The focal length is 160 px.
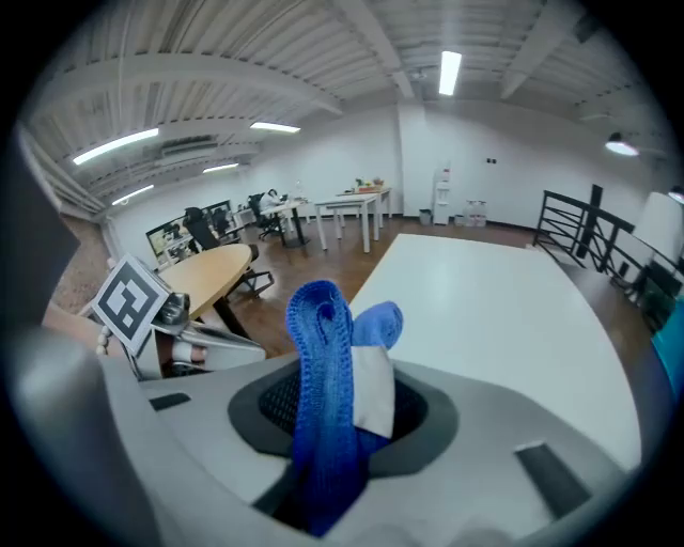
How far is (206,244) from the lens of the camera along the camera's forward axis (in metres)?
1.325

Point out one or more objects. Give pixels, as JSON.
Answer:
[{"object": "cloth", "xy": [324, 373]}]

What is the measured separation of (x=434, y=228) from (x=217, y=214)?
708.1 cm

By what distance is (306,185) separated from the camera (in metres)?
4.273

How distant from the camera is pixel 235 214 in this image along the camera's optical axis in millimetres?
5589

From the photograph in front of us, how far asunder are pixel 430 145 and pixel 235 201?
705.5 cm

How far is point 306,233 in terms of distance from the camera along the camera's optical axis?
3.555 meters

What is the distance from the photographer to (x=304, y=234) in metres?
3.535

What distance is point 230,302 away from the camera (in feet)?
5.450

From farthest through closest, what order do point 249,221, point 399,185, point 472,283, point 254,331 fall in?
1. point 249,221
2. point 399,185
3. point 254,331
4. point 472,283

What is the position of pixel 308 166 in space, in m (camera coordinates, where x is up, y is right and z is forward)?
(2.891, -0.990, 3.939)

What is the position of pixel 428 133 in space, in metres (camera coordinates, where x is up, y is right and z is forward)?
(2.647, 1.613, 2.314)

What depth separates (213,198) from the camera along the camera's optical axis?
4922 mm

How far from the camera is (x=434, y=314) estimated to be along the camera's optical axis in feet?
0.843

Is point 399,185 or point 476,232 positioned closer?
point 476,232

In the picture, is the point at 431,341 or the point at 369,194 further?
the point at 369,194

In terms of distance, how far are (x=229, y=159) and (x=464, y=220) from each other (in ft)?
24.964

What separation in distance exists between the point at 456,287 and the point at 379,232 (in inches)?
107.55
